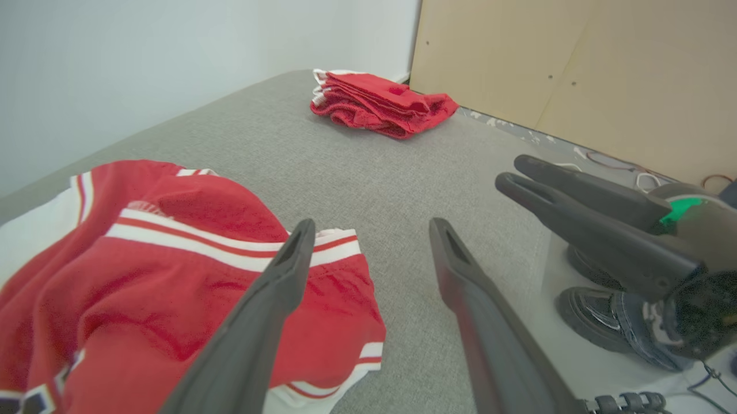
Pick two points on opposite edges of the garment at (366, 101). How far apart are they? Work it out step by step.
Physical span ≈ 18.1 cm
Edge pixels: (314, 89), (443, 120)
Span in the image = √((443 - 314)² + (120 - 89)²) = 133 px
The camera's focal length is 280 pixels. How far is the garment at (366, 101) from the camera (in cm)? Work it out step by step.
Depth = focal length × physical span / span in the image = 280 × 18.1 / 133 = 38.1 cm
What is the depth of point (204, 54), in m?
0.513
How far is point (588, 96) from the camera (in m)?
0.959
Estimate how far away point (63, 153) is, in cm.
39.6
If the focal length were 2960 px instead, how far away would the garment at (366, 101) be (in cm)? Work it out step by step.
Depth = focal length × physical span / span in the image = 2960 × 18.1 / 133 = 402.8 cm
